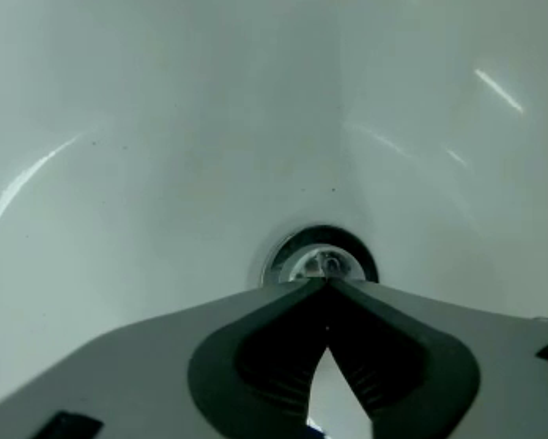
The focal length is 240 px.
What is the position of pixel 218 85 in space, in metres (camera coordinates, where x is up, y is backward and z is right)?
(0.104, -0.172, -0.048)

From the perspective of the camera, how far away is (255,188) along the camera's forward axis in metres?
0.194

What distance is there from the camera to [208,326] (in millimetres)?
84

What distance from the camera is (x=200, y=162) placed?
0.621 feet

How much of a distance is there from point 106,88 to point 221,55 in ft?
0.345

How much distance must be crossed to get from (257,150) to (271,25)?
4.26 inches

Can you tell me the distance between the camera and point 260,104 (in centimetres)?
17.7

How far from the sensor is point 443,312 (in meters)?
0.075

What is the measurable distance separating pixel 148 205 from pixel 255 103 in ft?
0.398

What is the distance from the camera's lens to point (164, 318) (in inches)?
3.56

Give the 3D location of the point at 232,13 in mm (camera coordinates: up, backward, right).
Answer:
(170, -156, -44)

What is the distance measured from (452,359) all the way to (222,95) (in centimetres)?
20.7

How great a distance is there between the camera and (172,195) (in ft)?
0.636

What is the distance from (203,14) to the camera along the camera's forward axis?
15.7 cm

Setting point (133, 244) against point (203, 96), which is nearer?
point (203, 96)
